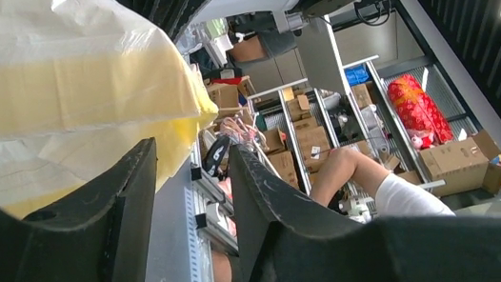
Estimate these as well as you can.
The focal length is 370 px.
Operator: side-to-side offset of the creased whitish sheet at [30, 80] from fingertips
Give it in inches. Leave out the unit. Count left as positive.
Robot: 2.3
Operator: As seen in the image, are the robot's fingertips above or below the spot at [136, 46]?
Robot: below
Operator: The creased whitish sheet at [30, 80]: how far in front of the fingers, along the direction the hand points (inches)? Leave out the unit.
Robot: 0.3
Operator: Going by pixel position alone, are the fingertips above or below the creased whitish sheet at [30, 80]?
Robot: below
